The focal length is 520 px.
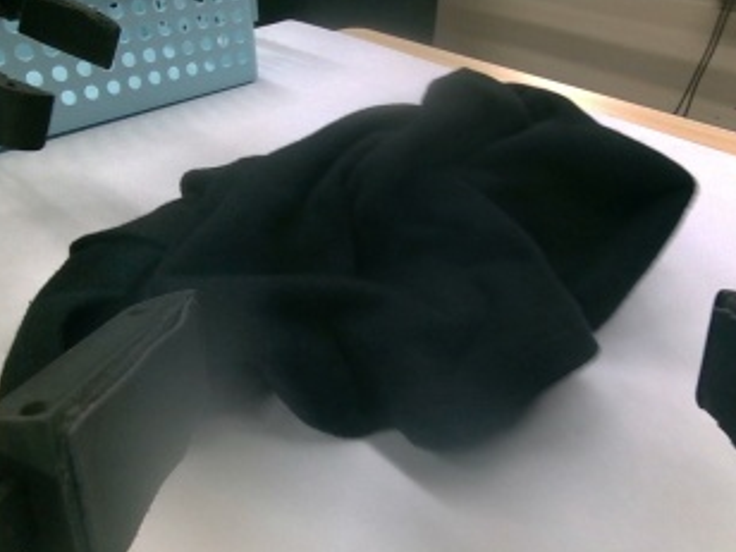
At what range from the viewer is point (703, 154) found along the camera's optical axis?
0.34m

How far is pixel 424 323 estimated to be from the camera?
0.537 ft

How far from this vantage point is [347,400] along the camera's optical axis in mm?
165

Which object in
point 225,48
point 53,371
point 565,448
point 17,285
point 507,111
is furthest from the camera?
point 225,48

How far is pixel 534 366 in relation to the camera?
159 millimetres

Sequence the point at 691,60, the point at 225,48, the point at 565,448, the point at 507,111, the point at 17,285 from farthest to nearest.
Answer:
1. the point at 691,60
2. the point at 225,48
3. the point at 17,285
4. the point at 507,111
5. the point at 565,448

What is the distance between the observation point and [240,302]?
0.536ft

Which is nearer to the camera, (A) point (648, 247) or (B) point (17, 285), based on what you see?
(A) point (648, 247)

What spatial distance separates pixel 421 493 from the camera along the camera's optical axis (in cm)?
16.1

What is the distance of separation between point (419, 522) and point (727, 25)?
4.778ft

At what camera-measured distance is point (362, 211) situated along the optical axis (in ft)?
0.62

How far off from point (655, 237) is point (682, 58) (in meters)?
1.37

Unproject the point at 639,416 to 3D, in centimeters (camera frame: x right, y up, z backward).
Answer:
(9.7, -5.1, -18.0)

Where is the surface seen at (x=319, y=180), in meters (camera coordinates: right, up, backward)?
(-0.018, 0.036, -0.198)

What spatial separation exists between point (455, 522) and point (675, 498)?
0.231 feet

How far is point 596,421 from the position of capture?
17.8cm

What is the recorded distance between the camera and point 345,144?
20.2cm

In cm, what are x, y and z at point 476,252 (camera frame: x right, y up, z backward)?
(3.8, 0.8, -18.0)

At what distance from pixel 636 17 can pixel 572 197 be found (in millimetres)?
1387

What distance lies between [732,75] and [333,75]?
3.989ft

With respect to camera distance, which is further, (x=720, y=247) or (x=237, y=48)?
(x=237, y=48)

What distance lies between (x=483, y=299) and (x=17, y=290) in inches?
8.03

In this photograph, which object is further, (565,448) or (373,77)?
(373,77)
